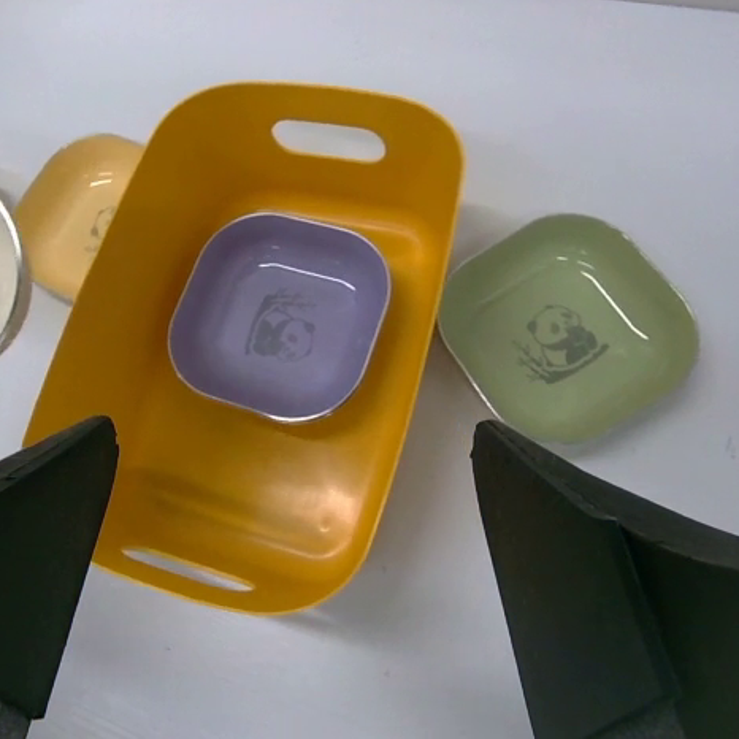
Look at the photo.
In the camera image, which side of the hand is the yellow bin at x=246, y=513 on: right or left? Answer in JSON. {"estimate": "left"}
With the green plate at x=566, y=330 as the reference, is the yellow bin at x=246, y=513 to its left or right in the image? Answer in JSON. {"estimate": "left"}
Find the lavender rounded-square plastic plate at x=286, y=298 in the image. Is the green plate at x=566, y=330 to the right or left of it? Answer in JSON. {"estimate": "right"}
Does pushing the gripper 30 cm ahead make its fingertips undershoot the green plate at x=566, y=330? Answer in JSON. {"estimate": false}
